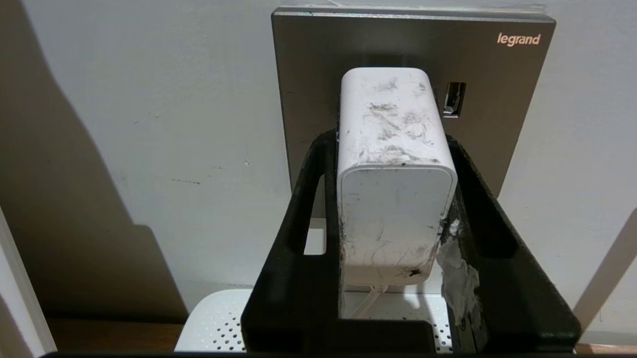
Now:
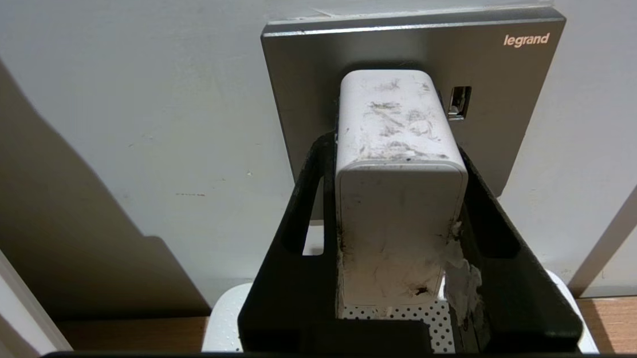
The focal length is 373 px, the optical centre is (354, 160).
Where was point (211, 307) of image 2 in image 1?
[188, 314]
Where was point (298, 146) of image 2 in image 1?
[295, 132]
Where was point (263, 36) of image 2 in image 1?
[274, 15]
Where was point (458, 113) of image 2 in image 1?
[453, 112]
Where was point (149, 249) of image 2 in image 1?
[138, 239]
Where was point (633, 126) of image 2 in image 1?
[626, 145]
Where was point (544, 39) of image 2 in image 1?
[535, 40]
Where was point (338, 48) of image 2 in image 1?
[342, 37]
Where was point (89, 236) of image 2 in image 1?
[80, 219]
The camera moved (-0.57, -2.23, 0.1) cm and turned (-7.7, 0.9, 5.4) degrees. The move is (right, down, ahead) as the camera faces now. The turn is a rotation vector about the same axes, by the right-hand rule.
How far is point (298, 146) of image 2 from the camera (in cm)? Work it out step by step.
Same point in image 1: (295, 132)
Lens distortion: small
Without the rotation = (295, 132) rotated by (7.7, -0.9, -5.4) degrees = (283, 87)
Parallax in y = 87 − 146 = -59 px
Pixels from centre = 87 − 160 = -73 px
Depth = (focal length × move down − pixels from centre × move ahead) ÷ parallax = (373 × (-2.23) − (-73) × 0.1) ÷ (-59) = (-831.79 − (-7.3)) ÷ (-59) = -824.49 ÷ (-59) = 14.0 cm
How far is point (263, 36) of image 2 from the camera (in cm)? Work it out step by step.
Same point in image 1: (274, 15)
Lens distortion: small
Without the rotation = (274, 15) rotated by (7.7, -0.9, -5.4) degrees = (246, -38)
Parallax in y = -38 − 36 = -74 px
Pixels from centre = -38 − 160 = -198 px
Depth = (focal length × move down − pixels from centre × move ahead) ÷ parallax = (373 × (-2.23) − (-198) × 0.1) ÷ (-74) = (-831.79 − (-19.8)) ÷ (-74) = -811.99 ÷ (-74) = 11.0 cm
